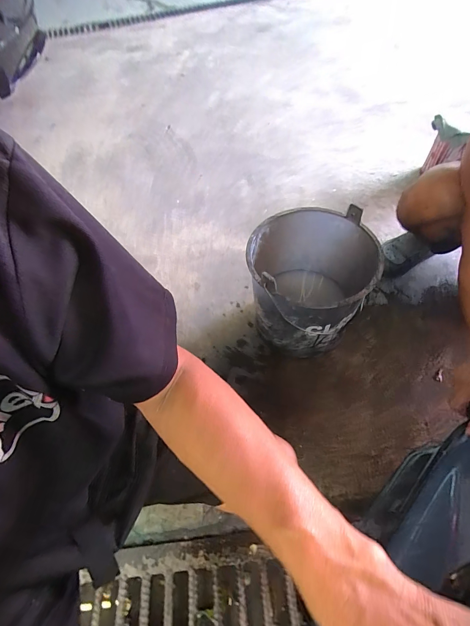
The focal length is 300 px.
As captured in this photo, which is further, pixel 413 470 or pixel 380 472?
pixel 380 472

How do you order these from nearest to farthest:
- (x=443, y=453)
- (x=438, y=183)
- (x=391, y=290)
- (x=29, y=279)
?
1. (x=29, y=279)
2. (x=443, y=453)
3. (x=438, y=183)
4. (x=391, y=290)

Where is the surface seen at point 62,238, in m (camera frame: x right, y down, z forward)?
(-0.112, -0.048, 0.197)

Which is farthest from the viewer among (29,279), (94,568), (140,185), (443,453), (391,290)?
(140,185)

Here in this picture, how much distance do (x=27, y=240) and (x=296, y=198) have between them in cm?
124.9

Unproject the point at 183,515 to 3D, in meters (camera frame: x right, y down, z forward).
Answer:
(-0.116, 0.455, 0.684)

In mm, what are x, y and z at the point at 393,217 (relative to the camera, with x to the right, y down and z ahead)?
(573, -345, 1098)

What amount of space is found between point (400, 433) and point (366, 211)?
0.829m

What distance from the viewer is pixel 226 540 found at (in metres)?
0.661

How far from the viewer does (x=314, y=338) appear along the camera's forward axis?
74.2 cm

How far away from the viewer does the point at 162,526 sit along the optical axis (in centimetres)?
68.2

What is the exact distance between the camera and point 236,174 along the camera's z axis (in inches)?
59.07

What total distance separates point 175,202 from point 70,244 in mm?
1311

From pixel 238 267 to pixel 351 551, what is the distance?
0.886 m

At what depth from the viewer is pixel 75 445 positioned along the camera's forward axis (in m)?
0.309

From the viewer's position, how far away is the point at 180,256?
1.138m

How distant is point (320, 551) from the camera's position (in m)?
0.195

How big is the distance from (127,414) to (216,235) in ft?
2.752

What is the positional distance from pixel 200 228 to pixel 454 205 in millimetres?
826

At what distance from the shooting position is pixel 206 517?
0.688 meters

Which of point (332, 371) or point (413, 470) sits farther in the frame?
point (332, 371)

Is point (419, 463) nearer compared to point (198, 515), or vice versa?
point (419, 463)

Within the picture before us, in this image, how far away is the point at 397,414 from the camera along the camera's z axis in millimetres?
754
